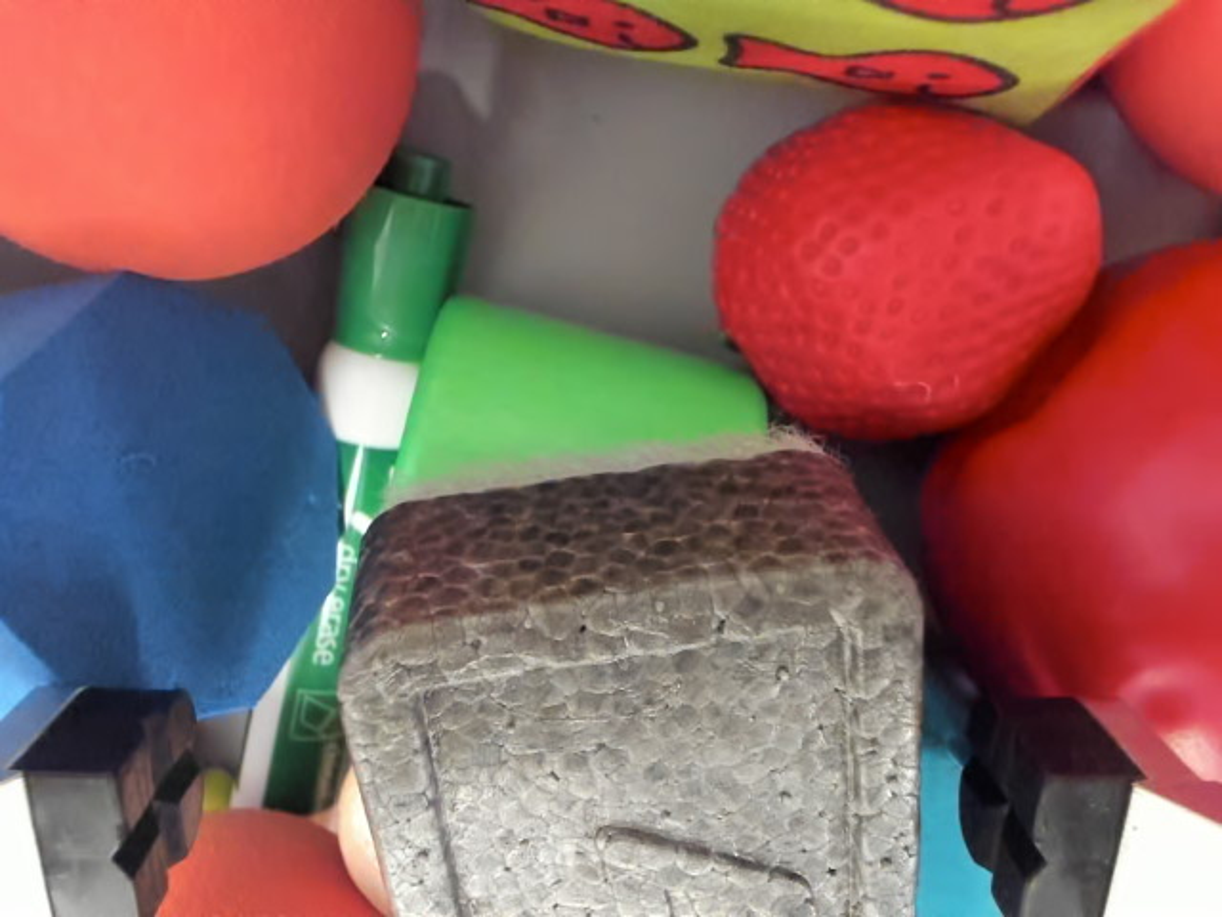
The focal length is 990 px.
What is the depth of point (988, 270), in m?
0.110
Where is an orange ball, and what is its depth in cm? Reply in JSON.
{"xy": [188, 142], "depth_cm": 9.6}
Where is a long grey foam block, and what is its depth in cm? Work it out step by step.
Location: (631, 692)
Edge pixels: (342, 683), (919, 683)
Apparent size = 919 − 342 = 577 px
True size ≈ 4.9 cm
Distance = focal length × true size / apparent size = 990 × 4.9 / 577 = 8.4 cm
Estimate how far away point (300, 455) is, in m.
0.131
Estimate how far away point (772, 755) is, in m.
0.089
